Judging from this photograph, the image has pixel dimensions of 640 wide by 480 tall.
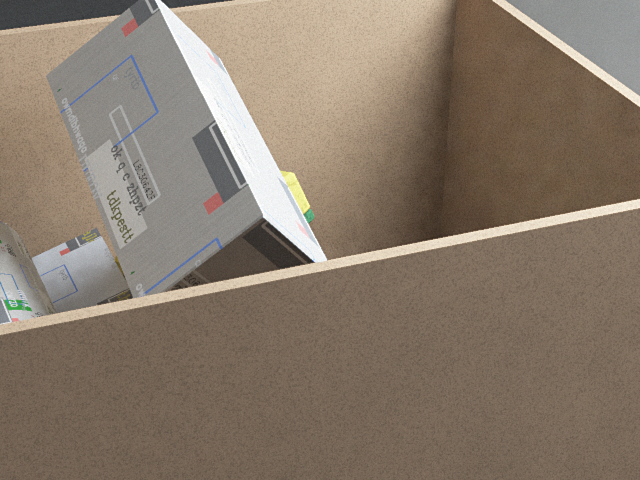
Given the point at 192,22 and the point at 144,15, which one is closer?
the point at 144,15

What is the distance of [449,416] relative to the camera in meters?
0.675

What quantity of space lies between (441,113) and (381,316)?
0.349 metres

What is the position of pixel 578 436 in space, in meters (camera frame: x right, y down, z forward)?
(0.125, 0.095, 0.715)

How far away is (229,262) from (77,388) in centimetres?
10.2

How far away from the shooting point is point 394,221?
98.4 centimetres

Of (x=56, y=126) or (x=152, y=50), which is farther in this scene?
(x=56, y=126)

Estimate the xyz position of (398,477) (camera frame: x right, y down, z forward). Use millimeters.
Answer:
(36, 110, 681)

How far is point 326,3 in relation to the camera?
885mm

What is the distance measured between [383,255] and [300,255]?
2.51 inches

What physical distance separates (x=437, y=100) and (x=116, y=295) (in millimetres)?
269

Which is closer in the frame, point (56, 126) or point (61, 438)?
point (61, 438)

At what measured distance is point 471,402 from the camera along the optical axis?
0.676 m

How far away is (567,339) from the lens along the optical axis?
68.1 cm

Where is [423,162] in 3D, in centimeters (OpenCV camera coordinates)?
(6.8, -5.1, 97.0)

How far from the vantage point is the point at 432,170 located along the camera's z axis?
976 millimetres

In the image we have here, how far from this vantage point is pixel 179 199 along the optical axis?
677 millimetres

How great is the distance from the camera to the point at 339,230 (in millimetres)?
970

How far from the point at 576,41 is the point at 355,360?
2.912ft

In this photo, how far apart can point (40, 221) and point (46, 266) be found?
5.2 cm

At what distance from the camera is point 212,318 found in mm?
597

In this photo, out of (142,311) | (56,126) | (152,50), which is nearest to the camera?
(142,311)

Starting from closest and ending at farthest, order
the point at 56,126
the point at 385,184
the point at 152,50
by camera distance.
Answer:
1. the point at 152,50
2. the point at 56,126
3. the point at 385,184
